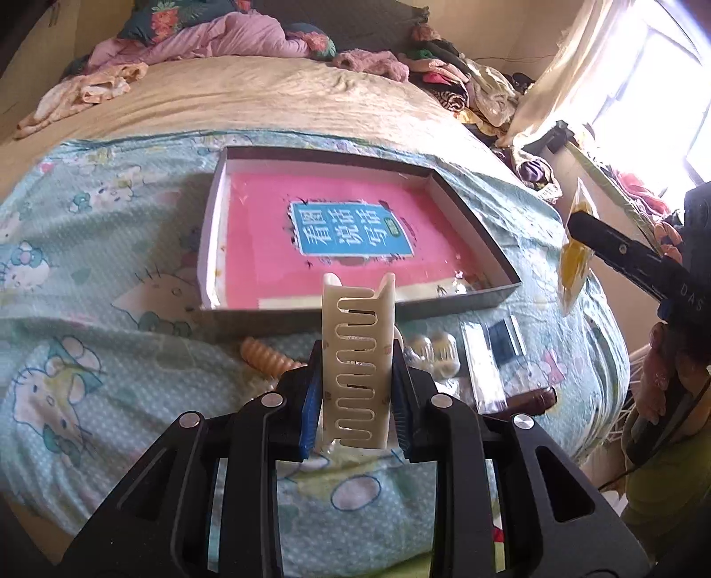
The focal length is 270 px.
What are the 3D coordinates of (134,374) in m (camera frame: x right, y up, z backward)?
(-0.151, -0.063, -0.135)

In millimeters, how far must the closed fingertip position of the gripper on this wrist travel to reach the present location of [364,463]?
93

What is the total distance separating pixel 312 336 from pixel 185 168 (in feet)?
0.866

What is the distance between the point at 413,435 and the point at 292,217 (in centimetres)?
24.7

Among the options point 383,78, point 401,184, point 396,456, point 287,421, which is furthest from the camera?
point 383,78

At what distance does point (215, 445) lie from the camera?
0.061 meters

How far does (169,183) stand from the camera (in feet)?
0.806

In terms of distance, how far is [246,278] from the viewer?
8.34 inches

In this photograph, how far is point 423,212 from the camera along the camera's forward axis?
0.356 meters

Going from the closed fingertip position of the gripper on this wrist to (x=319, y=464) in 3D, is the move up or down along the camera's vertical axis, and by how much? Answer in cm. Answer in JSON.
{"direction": "down", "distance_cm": 8.4}

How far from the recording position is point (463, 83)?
4.265ft

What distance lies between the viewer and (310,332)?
0.198 m

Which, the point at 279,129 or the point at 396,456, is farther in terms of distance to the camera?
the point at 279,129

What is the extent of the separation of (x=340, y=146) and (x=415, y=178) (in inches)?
5.33

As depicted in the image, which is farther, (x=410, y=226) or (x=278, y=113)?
(x=278, y=113)

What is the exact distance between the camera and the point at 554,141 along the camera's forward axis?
54.83 inches

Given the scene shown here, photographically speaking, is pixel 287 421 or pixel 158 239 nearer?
pixel 287 421

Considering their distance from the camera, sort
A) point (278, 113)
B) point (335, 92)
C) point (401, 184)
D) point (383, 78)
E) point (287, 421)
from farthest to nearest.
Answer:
point (383, 78), point (335, 92), point (278, 113), point (401, 184), point (287, 421)

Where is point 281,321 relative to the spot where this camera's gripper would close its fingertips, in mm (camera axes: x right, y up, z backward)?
(-47, 11, -40)

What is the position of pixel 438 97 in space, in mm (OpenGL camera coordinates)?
(506, 1121, -1319)

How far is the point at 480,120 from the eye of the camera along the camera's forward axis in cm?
142.4

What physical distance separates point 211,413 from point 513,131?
1.985 metres

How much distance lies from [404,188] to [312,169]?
5.48 inches

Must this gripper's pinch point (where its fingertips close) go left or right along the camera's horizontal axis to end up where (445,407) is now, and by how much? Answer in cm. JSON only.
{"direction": "right", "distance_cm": 2.6}

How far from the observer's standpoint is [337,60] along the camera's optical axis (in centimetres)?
104.0

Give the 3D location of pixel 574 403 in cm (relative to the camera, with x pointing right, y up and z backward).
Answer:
(28.0, -15.3, -23.9)

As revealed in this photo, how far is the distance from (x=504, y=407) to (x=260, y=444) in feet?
0.715
